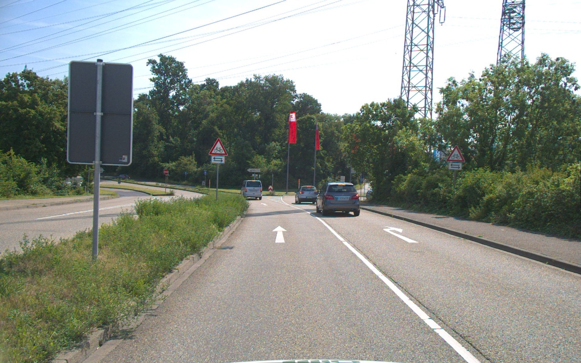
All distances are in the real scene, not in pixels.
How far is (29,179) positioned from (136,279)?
1310 inches

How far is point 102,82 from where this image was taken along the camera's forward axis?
21.8ft

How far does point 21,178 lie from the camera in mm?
35131

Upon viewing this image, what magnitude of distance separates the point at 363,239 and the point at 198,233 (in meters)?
5.42

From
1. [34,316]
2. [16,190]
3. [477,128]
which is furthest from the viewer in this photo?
[16,190]

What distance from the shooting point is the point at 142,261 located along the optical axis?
780 centimetres

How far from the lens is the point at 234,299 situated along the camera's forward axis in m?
7.00

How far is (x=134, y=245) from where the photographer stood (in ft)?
29.3

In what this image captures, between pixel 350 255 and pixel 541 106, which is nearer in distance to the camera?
pixel 350 255

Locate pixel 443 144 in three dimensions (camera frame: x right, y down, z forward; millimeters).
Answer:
(9182, -2028, 30183)

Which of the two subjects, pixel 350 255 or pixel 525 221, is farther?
pixel 525 221

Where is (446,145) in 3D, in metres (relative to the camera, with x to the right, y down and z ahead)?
(9.50, -1.96, 30.63)

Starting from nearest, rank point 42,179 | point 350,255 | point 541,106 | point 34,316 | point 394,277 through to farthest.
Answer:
point 34,316
point 394,277
point 350,255
point 541,106
point 42,179

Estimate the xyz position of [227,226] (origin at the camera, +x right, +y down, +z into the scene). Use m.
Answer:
(-2.01, 1.34, 14.47)

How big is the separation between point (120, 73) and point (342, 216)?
63.6 ft

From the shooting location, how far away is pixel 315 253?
37.8 ft

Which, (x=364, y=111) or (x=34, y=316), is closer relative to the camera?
(x=34, y=316)

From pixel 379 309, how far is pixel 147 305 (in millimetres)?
2840

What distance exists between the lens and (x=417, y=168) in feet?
115

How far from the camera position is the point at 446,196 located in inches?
912

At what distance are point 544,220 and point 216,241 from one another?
1006 cm

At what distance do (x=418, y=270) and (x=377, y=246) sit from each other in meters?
3.37

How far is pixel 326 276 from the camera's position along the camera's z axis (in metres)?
8.63
